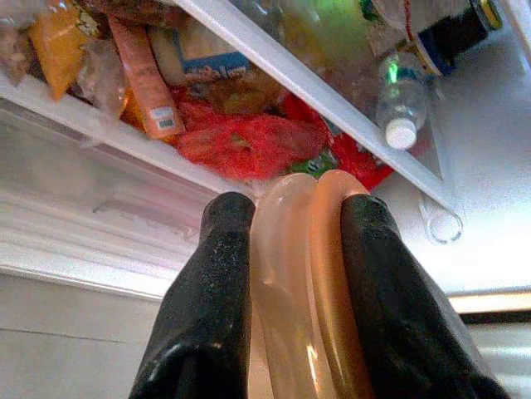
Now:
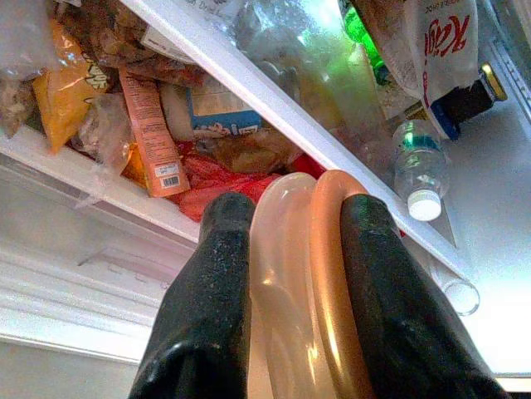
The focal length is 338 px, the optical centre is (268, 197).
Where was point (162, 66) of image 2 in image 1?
[147, 10]
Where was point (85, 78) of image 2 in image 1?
[77, 25]
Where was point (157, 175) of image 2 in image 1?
[152, 118]
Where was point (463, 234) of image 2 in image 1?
[450, 167]
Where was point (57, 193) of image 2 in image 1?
[64, 138]
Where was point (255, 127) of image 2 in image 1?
[244, 69]
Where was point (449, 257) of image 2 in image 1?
[433, 187]
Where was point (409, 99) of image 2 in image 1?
[397, 32]
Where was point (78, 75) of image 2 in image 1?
[69, 22]
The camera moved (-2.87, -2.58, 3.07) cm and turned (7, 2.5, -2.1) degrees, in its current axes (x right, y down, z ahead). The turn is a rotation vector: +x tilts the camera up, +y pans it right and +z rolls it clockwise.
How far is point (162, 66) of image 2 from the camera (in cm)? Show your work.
In image 1: (147, 10)
Lens distortion: small
With the camera's turn undone = (147, 10) rotated by (-7, -2.5, 2.1) degrees = (144, 54)
Parallax in x = 144 - 162 = -18 px
Pixels from centre = 144 - 268 = -124 px
Depth = (focal length × move right - pixels from centre × move ahead) / parallax = (338 × (-2.87) - (-124) × 3.07) / (-18) = (-970.06 - (-380.68)) / (-18) = -589.38 / (-18) = 32.7 cm
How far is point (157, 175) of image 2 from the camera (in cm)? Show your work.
In image 1: (152, 118)
Lens distortion: small
With the camera's turn undone = (152, 118) rotated by (-7, -2.5, 2.1) degrees = (140, 155)
Parallax in y = 155 - 175 = -20 px
Pixels from centre = 155 - 197 = -42 px
Depth = (focal length × move down - pixels from centre × move ahead) / parallax = (338 × (-2.58) - (-42) × 3.07) / (-20) = (-872.04 - (-128.94)) / (-20) = -743.1 / (-20) = 37.2 cm
